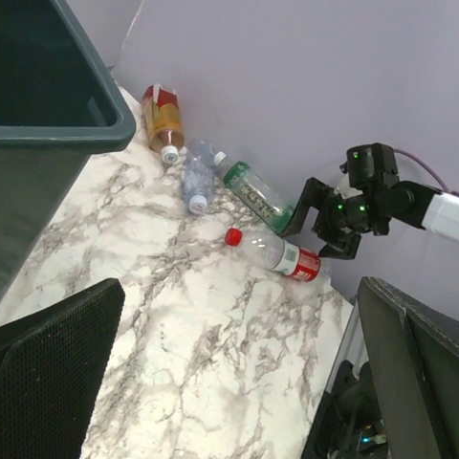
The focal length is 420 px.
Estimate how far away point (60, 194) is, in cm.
26.7
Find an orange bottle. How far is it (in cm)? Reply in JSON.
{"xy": [161, 105], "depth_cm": 81.3}
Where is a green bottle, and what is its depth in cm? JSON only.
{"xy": [245, 184], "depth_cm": 86.1}
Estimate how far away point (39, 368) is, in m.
0.09
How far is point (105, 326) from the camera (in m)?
0.13
